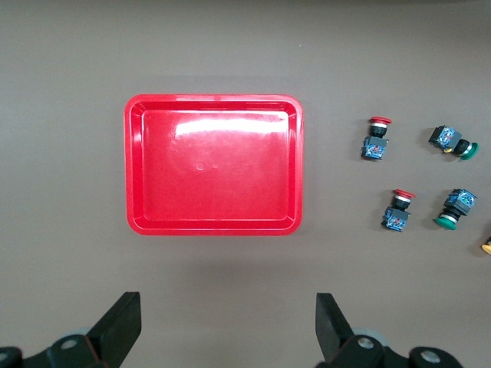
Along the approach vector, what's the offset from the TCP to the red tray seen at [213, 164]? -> It's 423 mm.
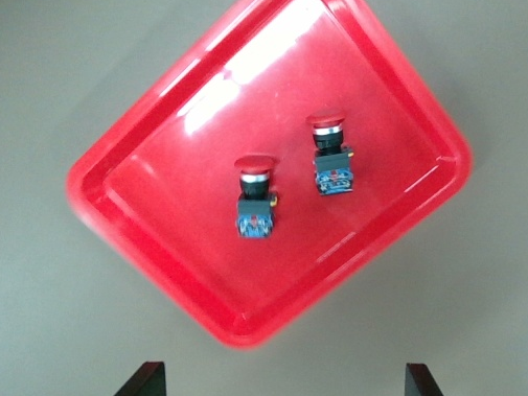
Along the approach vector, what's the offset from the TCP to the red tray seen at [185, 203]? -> It's 262 mm.
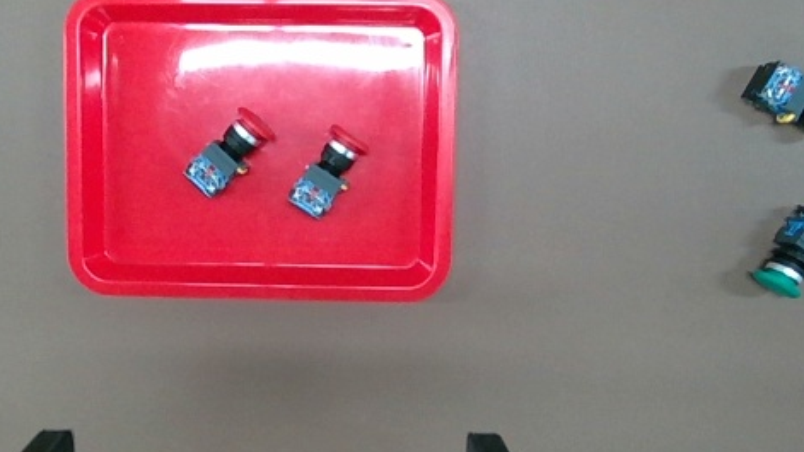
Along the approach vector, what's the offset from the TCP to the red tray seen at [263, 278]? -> It's 412 mm.
